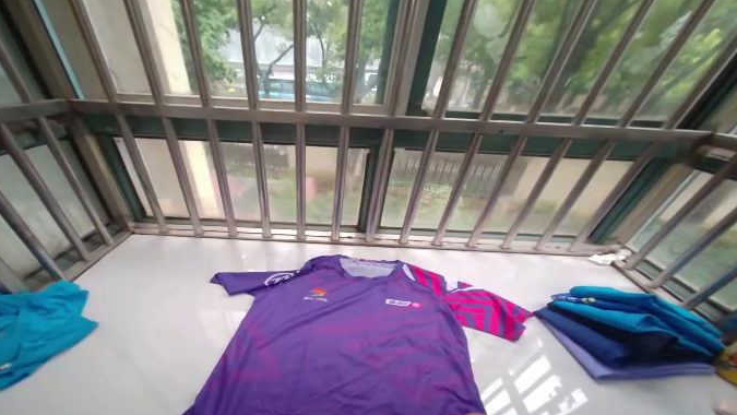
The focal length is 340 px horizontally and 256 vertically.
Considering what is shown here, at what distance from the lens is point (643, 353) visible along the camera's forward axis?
1.908 ft

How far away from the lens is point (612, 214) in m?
1.07

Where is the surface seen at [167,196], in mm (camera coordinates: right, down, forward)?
(-1363, -98, 2242)

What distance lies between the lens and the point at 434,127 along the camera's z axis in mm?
851

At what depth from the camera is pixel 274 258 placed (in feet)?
3.24

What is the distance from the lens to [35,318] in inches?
21.18

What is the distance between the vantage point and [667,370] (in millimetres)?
618

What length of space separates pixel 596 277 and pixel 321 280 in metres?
0.75

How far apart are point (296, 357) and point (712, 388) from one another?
75.6 cm

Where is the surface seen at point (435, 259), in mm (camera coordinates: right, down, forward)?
(188, 199, 973)

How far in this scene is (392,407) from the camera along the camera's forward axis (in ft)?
1.53

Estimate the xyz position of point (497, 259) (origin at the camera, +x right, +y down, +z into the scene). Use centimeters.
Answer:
(36.5, 20.5, 99.6)

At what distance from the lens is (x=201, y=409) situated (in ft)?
1.36

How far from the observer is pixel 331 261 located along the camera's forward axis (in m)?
0.87

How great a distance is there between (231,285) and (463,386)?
0.56 meters
